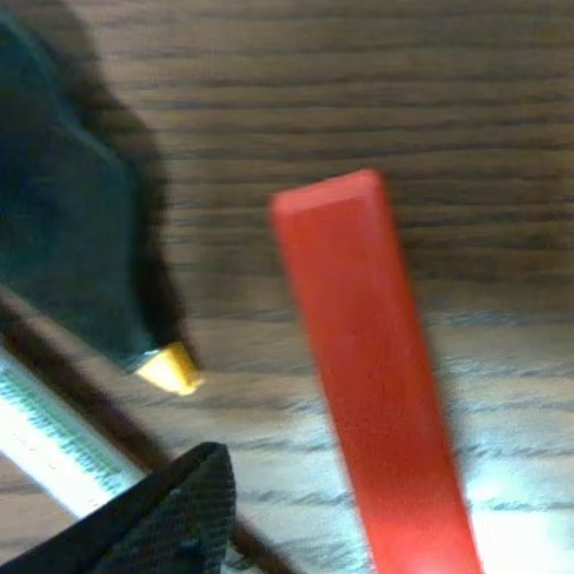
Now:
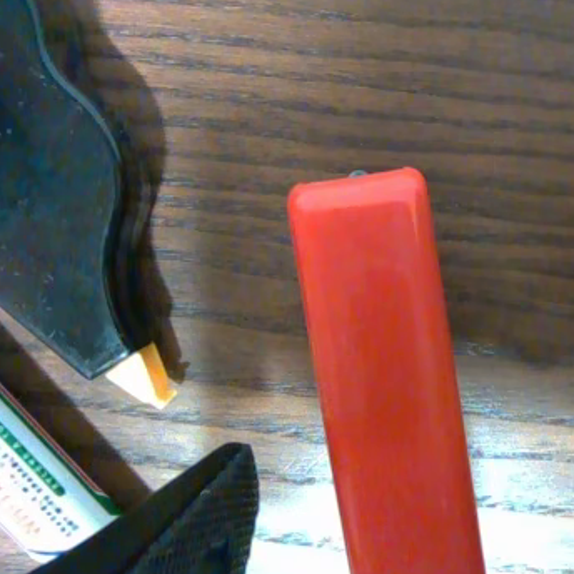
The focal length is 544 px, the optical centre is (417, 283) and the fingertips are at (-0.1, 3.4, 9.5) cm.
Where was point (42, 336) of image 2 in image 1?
[86, 344]
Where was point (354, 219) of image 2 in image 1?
[325, 217]
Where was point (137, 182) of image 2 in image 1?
[147, 209]
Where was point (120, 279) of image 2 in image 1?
[142, 291]
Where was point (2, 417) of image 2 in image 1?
[63, 414]
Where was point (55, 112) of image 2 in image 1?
[77, 159]
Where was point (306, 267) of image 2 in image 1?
[291, 267]
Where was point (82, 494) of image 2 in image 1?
[134, 473]
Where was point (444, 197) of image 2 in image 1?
[407, 192]
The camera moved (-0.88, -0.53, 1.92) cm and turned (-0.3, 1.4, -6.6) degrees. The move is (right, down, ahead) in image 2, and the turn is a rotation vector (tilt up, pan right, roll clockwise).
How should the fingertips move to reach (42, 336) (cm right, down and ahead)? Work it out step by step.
In image 1: (86, 344)
Lens distortion: small
Corrected for the turn = (86, 344) rotated by (0.3, -1.4, 6.6) degrees = (63, 302)
Parallax in y = 302 - 336 = -34 px
Pixels from centre = 302 - 283 = 19 px
Depth = (focal length * move down - pixels from centre * move ahead) / parallax = (544 * (-0.53) - 19 * 1.92) / (-34) = (-288.32 - 36.48) / (-34) = -324.8 / (-34) = 9.6 cm
Right of the camera = (x - centre x) * depth / focal length = (42 - 417) * 9.6 / 544 = -6.6 cm
Down from the camera = (y - centre y) * depth / focal length = (336 - 283) * 9.6 / 544 = 0.9 cm
From the fingertips = (right, down, depth) - fingertips = (-6.6, 0.9, 9.6) - (-0.1, 3.4, 9.5) = (-6.5, -2.5, 0.1) cm
If I closed now, would that point be between the fingertips? no
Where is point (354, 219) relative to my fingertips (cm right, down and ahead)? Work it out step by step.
In image 1: (325, 217)
Lens distortion: small
Corrected for the turn = (325, 217) rotated by (0.3, -1.4, 6.6) degrees = (320, 203)
Parallax in x = 320 - 354 = -34 px
Pixels from centre = 320 - 417 = -97 px
Depth = (focal length * move right - pixels from centre * move ahead) / parallax = (544 * (-0.88) - (-97) * 1.92) / (-34) = (-478.72 - (-186.24)) / (-34) = -292.48 / (-34) = 8.6 cm
Right of the camera = (x - centre x) * depth / focal length = (354 - 417) * 8.6 / 544 = -1.0 cm
Down from the camera = (y - centre y) * depth / focal length = (219 - 283) * 8.6 / 544 = -1.0 cm
From the fingertips = (right, down, depth) - fingertips = (-1.0, -1.0, 8.6) - (-0.1, 3.4, 9.5) = (-0.9, -4.4, -0.9) cm
If I closed now, would that point be between the fingertips? no
